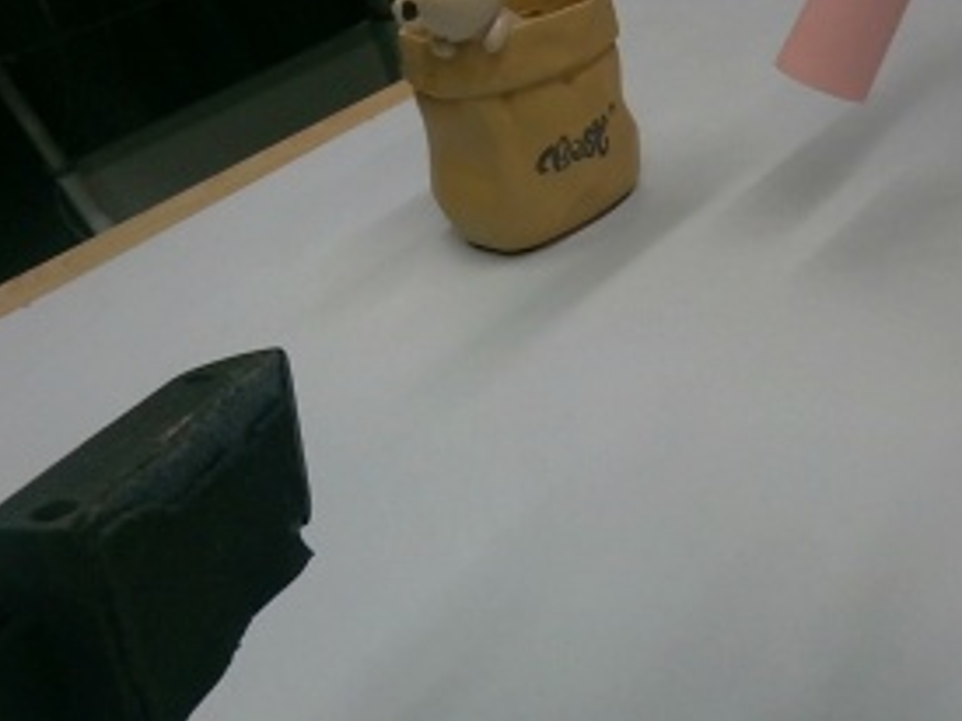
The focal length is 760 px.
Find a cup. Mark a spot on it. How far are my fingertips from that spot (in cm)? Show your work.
Where the fingertips would meet: pixel (662, 430), depth: about 11.2 cm
Cup: pixel (522, 120), depth: about 26.0 cm
Ahead = object depth - fingertip depth = 26.0 - 11.2 = 14.8 cm
Right of the fingertips: about -3.5 cm
Down from the fingertips: about -10.3 cm
Total distance = sqrt(ahead^2 + right^2 + down^2) = sqrt(14.8^2 + (-3.5)^2 + (-10.3)^2) = 18.4 cm
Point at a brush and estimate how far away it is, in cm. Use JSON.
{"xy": [844, 40], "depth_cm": 22.3}
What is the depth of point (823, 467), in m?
0.19
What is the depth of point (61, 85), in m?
1.40
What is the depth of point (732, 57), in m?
0.40
